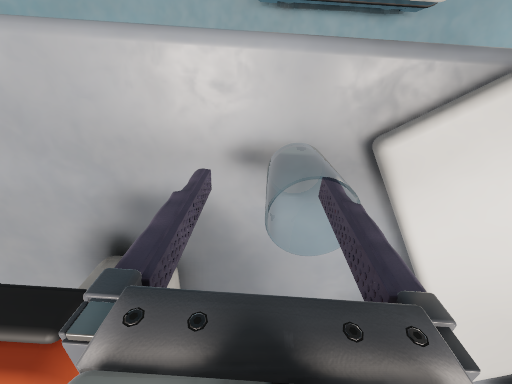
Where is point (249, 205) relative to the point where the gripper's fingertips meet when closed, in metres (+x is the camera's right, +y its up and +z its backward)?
(-0.015, -0.022, -0.088)

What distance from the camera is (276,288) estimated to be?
0.32 metres

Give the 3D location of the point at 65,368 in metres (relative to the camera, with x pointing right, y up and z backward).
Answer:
(-0.089, -0.083, -0.105)

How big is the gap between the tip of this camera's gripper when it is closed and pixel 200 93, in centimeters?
10.6

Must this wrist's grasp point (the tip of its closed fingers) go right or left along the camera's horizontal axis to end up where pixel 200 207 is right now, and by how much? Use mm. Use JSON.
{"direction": "left", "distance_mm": 42}

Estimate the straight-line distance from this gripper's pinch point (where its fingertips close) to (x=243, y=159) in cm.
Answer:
7.1

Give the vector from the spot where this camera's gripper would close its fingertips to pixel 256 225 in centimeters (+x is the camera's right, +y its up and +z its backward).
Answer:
(-0.7, -4.7, -10.1)

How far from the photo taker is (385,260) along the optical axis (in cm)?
8.9

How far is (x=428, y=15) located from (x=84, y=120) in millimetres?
1124

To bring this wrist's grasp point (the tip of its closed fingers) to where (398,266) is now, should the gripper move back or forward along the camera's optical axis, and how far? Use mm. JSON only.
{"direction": "back", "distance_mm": 81}

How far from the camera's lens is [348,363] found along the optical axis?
4.7 cm

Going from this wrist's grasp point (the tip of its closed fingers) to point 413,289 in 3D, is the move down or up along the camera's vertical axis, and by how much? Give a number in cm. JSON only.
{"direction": "down", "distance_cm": 4.0}

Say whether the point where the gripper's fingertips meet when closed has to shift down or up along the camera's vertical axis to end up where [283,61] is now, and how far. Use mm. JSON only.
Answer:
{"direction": "up", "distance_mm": 103}

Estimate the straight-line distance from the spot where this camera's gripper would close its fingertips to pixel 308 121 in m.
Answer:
0.09

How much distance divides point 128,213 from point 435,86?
0.34m

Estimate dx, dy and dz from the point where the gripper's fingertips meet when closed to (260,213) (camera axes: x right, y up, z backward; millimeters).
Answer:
(-2, -32, -93)

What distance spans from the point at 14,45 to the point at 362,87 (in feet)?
0.98

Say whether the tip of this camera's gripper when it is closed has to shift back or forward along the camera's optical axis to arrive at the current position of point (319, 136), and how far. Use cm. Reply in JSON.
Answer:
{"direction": "forward", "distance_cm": 4.9}

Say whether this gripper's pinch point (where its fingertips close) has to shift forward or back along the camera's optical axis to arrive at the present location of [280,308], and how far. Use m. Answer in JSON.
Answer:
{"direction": "back", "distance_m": 0.110}

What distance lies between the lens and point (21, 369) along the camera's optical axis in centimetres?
9.9
